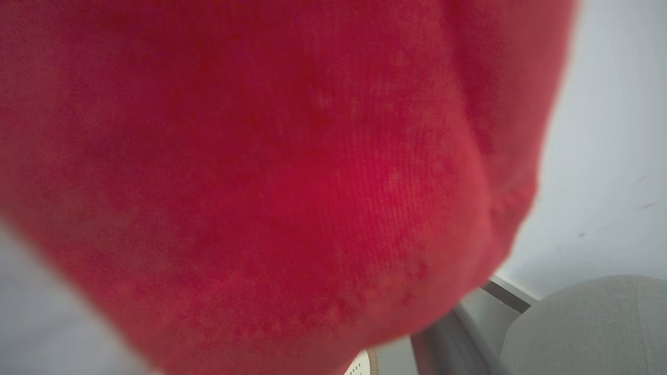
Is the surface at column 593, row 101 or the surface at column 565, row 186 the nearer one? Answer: The surface at column 593, row 101 is closest.
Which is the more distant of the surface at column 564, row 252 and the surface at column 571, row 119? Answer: The surface at column 564, row 252 is further away.
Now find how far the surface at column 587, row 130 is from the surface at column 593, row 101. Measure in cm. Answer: 4.4cm
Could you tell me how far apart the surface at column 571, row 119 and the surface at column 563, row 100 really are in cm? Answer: About 3.2cm.
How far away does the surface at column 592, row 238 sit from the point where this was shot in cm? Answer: About 42.0cm from the camera.
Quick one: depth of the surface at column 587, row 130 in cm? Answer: It's about 36.7cm away.
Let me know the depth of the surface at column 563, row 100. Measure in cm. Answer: I'd say 37.1cm.
